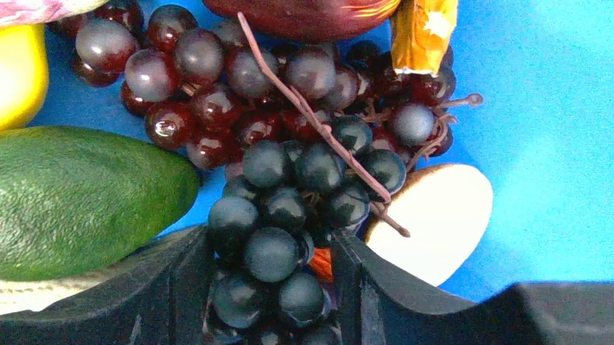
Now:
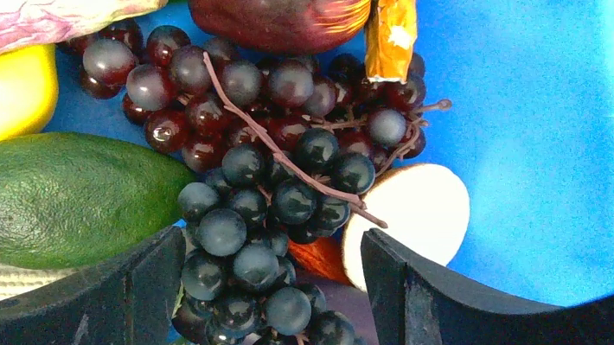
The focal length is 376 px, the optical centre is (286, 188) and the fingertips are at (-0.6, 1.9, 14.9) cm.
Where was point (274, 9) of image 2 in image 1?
out of view
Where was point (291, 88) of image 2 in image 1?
[312, 79]
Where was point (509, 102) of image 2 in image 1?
[547, 98]
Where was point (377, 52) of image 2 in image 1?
[408, 40]
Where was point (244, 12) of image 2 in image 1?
out of view
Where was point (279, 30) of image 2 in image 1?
[302, 13]
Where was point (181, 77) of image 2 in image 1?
[187, 64]
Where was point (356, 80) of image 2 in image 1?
[379, 71]
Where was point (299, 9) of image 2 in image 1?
out of view
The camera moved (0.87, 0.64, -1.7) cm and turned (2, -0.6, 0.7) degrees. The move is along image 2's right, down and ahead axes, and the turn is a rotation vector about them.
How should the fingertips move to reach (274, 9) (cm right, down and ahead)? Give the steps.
Same point in image 1: out of view, so can't triangulate
Estimated depth ≈ 14.1 cm
Right of the camera = (x - centre x) × depth / focal length = (274 - 286) × 14.1 / 376 = -0.4 cm
Down from the camera = (y - centre y) × depth / focal length = (9 - 188) × 14.1 / 376 = -6.7 cm
Offset = (right, down, depth) - fingertips = (-0.4, -6.7, 14.1) - (-0.6, 1.9, 14.9) = (0.2, -8.6, -0.8) cm
Between the fingers? no
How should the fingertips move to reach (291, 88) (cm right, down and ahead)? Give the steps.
Same point in image 1: (312, 79)
Lens distortion: small
With the camera's turn undone = (312, 79) rotated by (-2, 0.6, -0.7) degrees = (314, 93)
Shift in x = 314 - 291 = 23 px
Pixels from centre = 314 - 286 = 28 px
Depth = (focal length × move right - pixels from centre × move ahead) / shift = (376 × 0.87 - 28 × (-1.7)) / 23 = (327.12 - (-47.6)) / 23 = 374.72 / 23 = 16.3 cm
Right of the camera = (x - centre x) × depth / focal length = (291 - 286) × 16.3 / 376 = 0.2 cm
Down from the camera = (y - centre y) × depth / focal length = (88 - 188) × 16.3 / 376 = -4.3 cm
Offset = (right, down, depth) - fingertips = (0.2, -4.3, 16.3) - (-0.6, 1.9, 14.9) = (0.8, -6.2, 1.4) cm
Between the fingers? no
